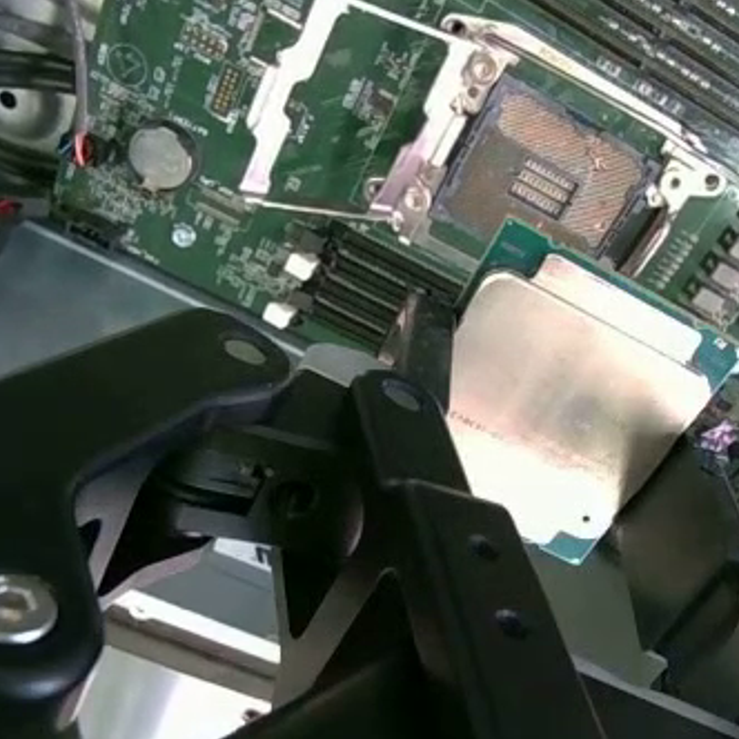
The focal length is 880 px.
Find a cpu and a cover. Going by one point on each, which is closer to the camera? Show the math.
Cpu: pixel (575, 412), depth ≈ 14.8 cm
Cover: pixel (277, 94), depth ≈ 22.6 cm
Compare the depths: 14.8 < 22.6
Closer to the camera: cpu
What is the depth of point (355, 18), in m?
0.262
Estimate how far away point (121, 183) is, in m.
0.292
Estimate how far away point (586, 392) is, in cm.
14.6
